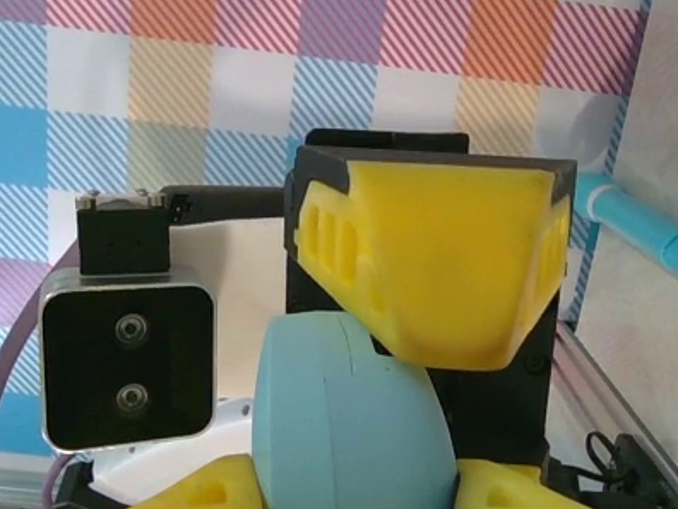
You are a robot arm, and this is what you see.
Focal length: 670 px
1. Camera-to-point at 591,170 range, in meters?
0.738
2. Camera-to-point at 338,161 range, in meters?
0.119
3. Camera-to-point at 303,110 range, in meters?
0.721
